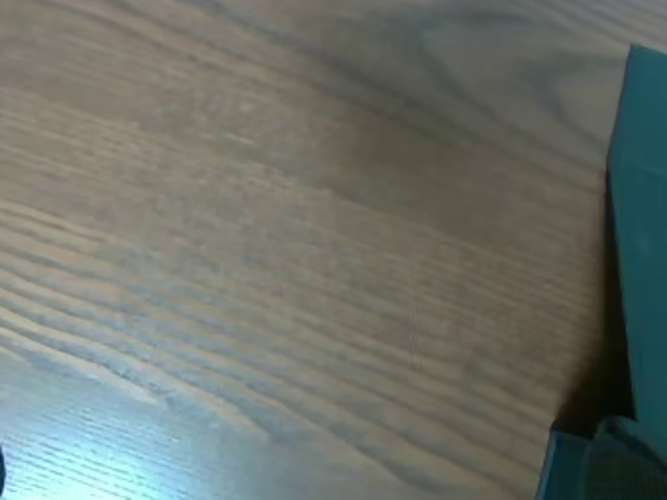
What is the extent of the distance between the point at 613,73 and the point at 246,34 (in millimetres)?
229

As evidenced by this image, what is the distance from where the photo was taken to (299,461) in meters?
0.351

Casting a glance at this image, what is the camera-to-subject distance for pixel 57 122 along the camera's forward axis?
1.158 ft

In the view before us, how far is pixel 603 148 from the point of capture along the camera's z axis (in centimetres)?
39.8

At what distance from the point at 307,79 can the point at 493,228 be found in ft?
0.463

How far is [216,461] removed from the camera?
0.344 m

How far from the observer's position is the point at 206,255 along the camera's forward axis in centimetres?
35.6

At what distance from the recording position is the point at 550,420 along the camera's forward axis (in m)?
0.373

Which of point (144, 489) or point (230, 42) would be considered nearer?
point (144, 489)

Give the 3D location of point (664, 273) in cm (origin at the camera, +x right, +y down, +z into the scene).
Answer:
(17.6, 1.2, 35.4)

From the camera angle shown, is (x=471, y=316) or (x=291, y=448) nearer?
(x=291, y=448)

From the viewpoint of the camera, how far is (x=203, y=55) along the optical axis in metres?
0.370

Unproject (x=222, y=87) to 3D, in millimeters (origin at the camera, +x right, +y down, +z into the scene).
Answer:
(-66, -96, 369)

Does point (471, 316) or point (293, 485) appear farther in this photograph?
point (471, 316)

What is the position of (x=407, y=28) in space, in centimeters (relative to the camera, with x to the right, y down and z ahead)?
(4.4, -13.6, 39.0)

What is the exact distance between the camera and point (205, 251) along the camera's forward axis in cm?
35.6

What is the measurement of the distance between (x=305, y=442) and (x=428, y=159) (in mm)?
176

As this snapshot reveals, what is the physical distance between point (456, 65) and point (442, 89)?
0.059 ft

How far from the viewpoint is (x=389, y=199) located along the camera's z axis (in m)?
0.375

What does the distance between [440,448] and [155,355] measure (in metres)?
0.165

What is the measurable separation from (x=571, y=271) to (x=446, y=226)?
0.079 meters
